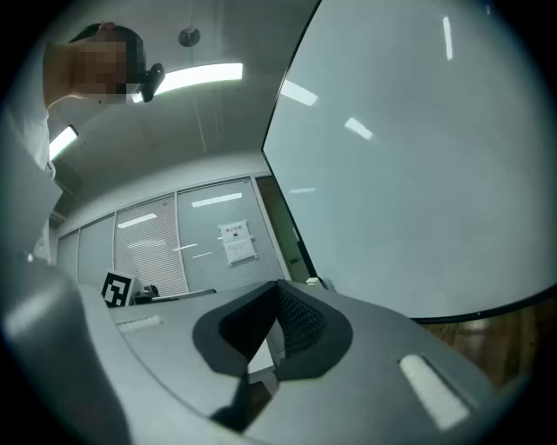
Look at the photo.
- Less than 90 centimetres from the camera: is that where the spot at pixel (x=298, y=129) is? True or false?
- true
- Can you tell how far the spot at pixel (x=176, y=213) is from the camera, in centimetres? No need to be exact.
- 141 centimetres
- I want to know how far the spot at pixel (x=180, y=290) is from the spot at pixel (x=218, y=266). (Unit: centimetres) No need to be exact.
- 51 centimetres
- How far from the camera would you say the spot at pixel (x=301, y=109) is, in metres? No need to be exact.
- 0.36 metres
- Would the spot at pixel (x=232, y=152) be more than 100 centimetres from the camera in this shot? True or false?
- true
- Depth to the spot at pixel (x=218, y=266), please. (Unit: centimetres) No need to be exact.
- 132 centimetres
